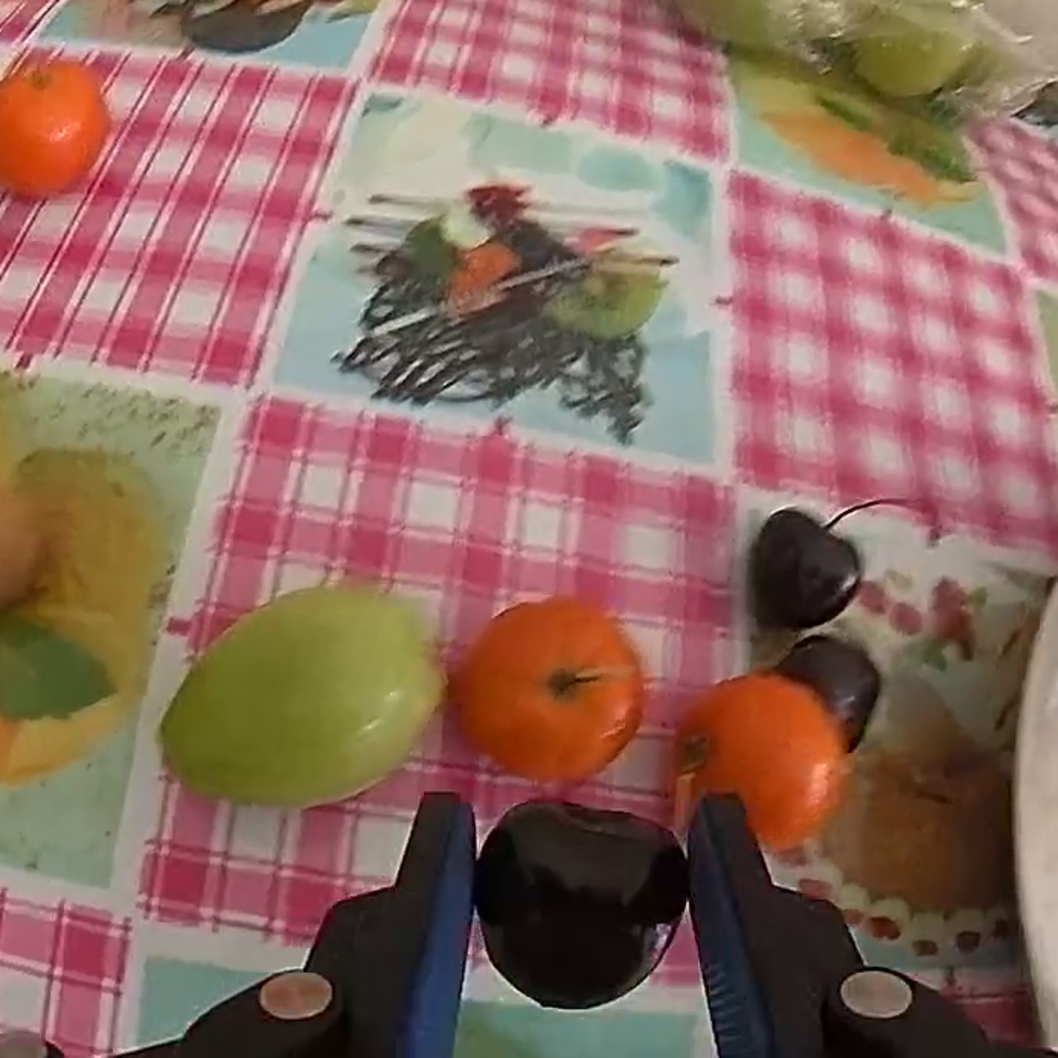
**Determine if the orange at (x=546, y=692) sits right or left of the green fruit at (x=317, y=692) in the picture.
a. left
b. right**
b

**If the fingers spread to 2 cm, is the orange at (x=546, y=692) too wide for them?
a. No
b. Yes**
b

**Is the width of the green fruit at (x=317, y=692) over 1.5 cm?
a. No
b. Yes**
b

